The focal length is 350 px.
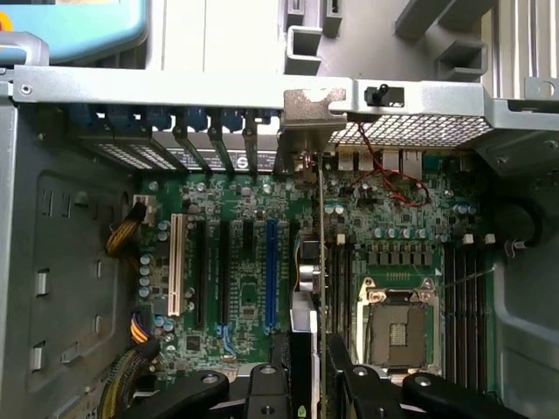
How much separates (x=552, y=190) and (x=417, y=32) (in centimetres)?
19.3

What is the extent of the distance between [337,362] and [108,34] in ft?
1.030

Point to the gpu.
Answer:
(320,254)

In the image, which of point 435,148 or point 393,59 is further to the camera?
point 393,59

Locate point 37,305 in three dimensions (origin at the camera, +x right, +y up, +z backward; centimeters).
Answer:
(-12.5, -4.8, -17.6)

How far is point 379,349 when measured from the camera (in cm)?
30.5

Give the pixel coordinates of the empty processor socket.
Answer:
(397, 330)

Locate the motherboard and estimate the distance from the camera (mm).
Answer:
[244,297], 303 mm

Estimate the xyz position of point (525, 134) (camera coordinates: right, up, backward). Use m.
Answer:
(0.159, 0.051, -0.220)

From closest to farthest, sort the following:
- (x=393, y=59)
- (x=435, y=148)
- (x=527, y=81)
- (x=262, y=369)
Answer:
(x=262, y=369) < (x=527, y=81) < (x=435, y=148) < (x=393, y=59)

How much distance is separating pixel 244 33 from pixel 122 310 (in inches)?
11.04

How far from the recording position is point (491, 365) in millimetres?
310

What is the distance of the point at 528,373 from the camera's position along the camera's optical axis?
275 mm

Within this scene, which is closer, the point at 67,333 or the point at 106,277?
the point at 67,333

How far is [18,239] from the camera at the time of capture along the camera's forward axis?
16.1cm

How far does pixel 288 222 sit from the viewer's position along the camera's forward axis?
309mm

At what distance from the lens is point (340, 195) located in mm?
313

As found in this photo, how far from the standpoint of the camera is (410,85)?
0.167m

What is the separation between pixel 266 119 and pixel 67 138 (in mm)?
117

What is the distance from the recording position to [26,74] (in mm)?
155
